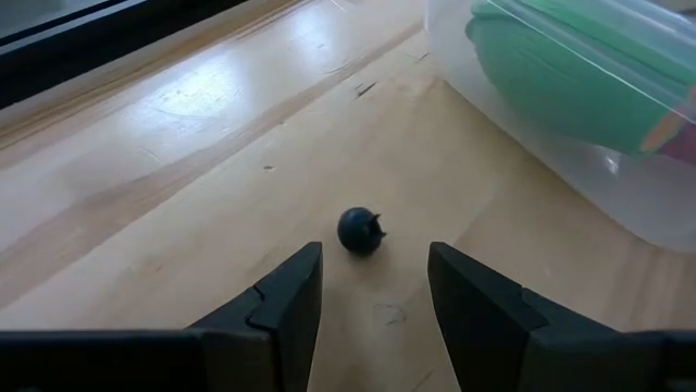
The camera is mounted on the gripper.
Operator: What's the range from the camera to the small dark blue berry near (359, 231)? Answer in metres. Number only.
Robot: 0.119
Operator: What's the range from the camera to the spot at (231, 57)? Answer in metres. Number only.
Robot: 0.183
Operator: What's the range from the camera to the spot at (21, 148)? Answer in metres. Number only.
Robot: 0.145
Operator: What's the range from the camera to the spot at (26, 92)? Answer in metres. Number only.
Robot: 0.158
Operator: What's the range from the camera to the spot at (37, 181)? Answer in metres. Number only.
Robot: 0.136
